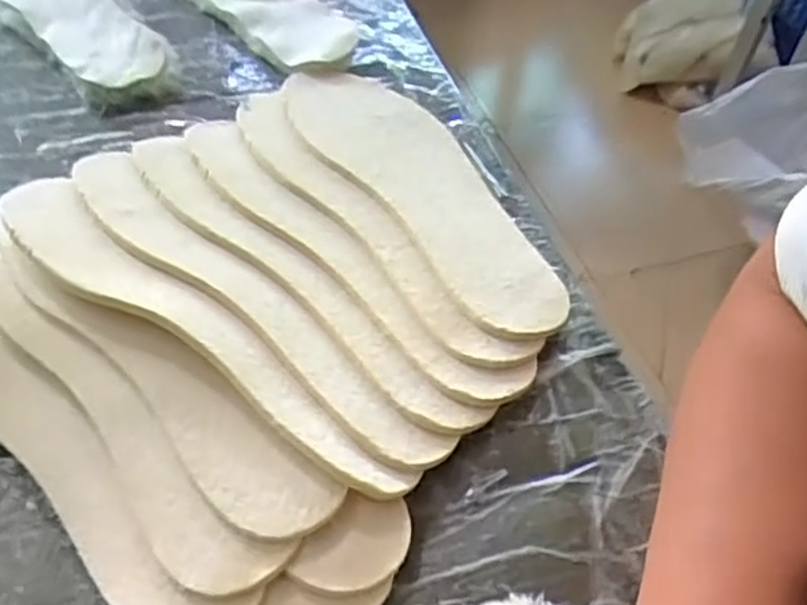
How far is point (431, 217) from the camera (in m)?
0.485
